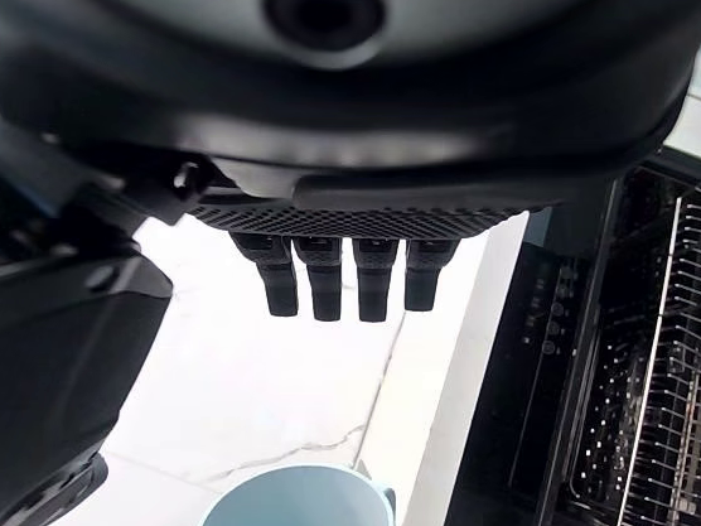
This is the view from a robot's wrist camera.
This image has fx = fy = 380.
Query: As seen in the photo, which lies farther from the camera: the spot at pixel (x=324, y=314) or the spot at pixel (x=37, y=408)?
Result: The spot at pixel (x=324, y=314).
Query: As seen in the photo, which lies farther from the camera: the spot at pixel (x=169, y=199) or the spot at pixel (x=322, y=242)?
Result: The spot at pixel (x=322, y=242).
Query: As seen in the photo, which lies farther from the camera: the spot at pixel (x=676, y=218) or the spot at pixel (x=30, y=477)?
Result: The spot at pixel (x=676, y=218).
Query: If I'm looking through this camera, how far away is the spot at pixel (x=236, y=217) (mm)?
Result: 90 mm.
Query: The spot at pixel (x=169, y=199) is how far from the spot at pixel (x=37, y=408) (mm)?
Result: 39 mm.
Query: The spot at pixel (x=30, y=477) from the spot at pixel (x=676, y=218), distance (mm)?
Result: 706 mm.
